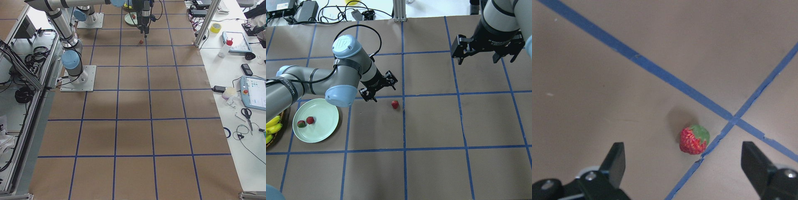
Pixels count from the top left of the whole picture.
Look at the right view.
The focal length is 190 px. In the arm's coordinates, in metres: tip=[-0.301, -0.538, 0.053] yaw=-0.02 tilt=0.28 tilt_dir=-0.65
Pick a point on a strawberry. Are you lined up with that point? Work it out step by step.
Strawberry: pixel (694, 139)
Spot straight below the gripper: (667, 114)
Offset right in the image: about 0.023 m
Offset up in the image: about -0.021 m
Image right, in the arm's axes = (cos(yaw), sin(yaw)) = (cos(-0.02), sin(-0.02)) = (1.000, -0.020)
Image up, in the arm's axes = (-sin(yaw), cos(yaw)) = (0.020, 1.000)
Move = offset right * image right + offset up * image up = 0.023 * (1.000, -0.020) + (-0.021) * (0.020, 1.000) = (0.023, -0.021) m
Target = tip + move = (-0.301, -0.538) + (0.023, -0.021) = (-0.278, -0.559) m
Length of the move = sqrt(0.023^2 + (-0.021)^2) = 0.031 m
Lined up (within 0.02 m)? 0.031 >= 0.02, so no
